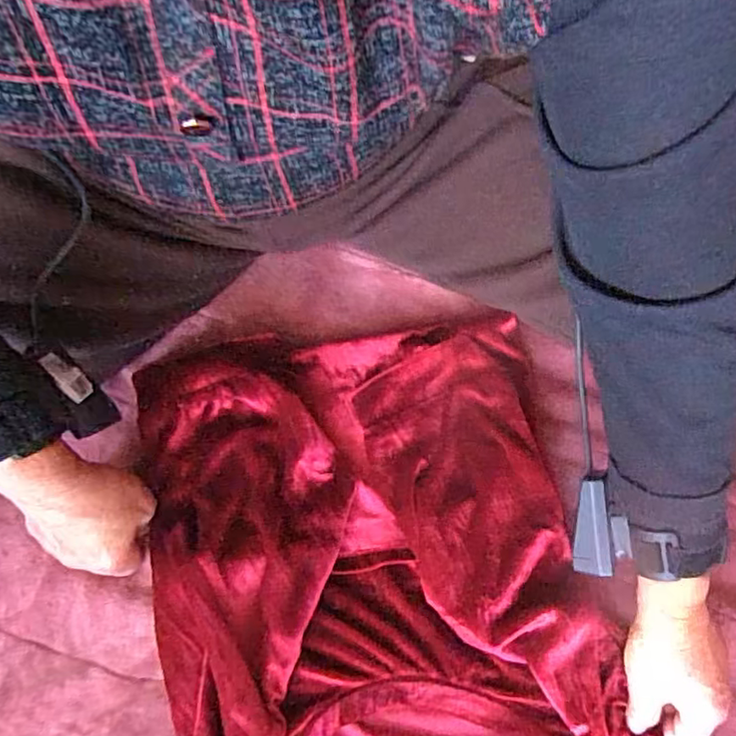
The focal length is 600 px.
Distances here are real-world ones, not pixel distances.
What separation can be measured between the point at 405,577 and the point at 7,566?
1.024ft

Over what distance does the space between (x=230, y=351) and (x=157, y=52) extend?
276 millimetres

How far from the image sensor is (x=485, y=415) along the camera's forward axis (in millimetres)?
478

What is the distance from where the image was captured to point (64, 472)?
1.369 feet

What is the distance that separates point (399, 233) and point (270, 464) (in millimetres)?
209

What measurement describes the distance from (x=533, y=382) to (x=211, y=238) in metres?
0.283

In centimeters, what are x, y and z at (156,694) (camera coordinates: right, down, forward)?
(-15.6, 24.9, 46.6)

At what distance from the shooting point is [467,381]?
1.603 ft

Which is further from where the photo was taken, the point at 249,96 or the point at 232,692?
the point at 232,692

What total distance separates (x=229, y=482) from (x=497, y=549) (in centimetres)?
21.6

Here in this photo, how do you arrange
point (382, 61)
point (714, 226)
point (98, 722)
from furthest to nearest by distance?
point (98, 722) → point (382, 61) → point (714, 226)

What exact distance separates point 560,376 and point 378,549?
0.212 metres

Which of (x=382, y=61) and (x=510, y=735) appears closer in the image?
(x=382, y=61)

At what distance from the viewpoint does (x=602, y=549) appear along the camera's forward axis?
1.258ft

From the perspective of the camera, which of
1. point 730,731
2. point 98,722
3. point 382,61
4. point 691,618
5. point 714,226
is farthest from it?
point 98,722

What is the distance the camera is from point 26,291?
1.500ft

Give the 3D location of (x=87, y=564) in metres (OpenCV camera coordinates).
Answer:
(-0.196, 0.144, 0.458)

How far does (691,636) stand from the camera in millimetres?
348

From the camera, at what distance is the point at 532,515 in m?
0.444

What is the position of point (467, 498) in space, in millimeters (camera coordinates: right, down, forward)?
(79, 102, 453)

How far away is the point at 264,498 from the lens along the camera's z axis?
1.565 ft

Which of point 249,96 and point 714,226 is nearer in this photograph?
point 714,226

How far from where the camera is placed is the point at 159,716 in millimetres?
458
